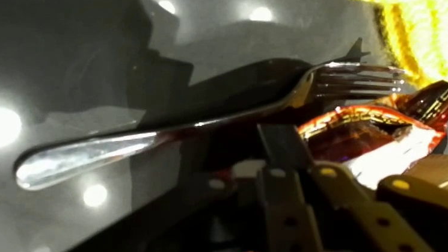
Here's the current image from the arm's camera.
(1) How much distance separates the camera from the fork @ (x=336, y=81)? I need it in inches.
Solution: 9.2in
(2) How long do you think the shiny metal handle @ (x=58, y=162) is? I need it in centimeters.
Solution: 5.4cm
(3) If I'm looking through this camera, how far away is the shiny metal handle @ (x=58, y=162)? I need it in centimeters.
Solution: 18.5cm
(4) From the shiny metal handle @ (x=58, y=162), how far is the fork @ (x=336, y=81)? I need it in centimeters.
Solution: 14.4cm
